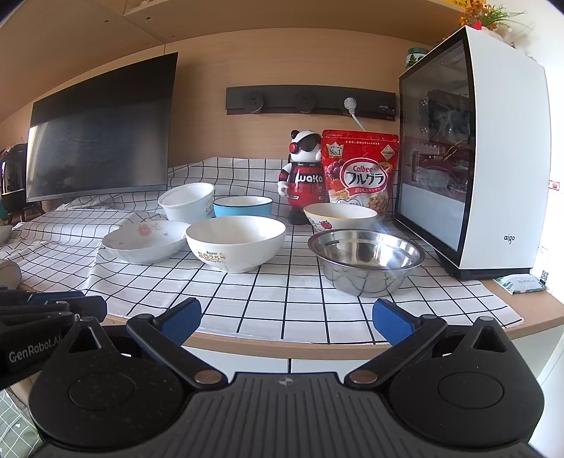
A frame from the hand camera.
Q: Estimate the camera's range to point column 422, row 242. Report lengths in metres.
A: 0.563 m
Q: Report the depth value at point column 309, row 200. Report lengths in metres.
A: 0.659 m
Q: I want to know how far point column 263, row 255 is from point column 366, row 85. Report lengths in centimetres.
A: 61.4 cm
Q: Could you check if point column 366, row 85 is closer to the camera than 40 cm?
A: no
